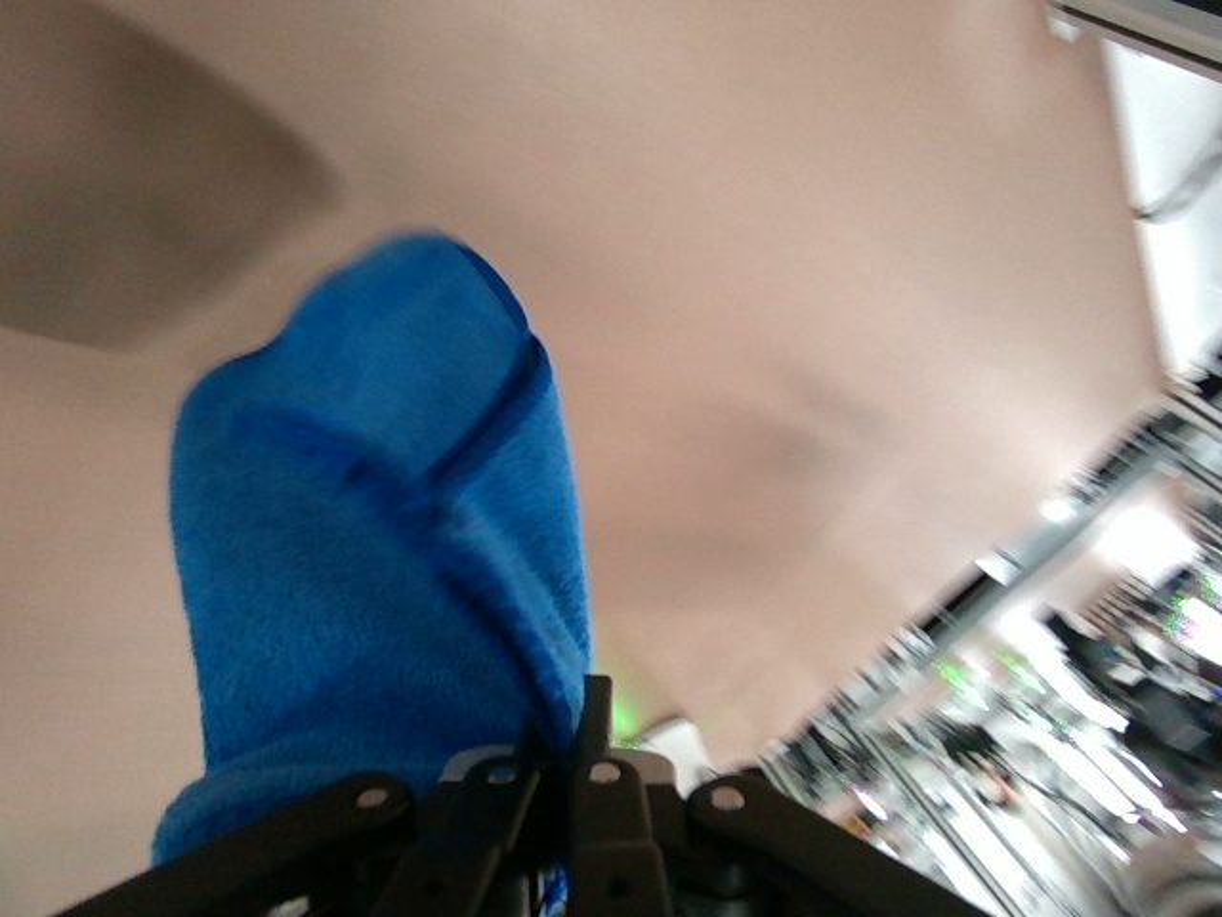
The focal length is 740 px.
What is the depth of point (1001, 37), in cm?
52.9
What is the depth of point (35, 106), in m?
0.280
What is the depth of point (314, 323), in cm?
21.6
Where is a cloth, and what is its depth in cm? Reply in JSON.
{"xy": [375, 501], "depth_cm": 18.0}
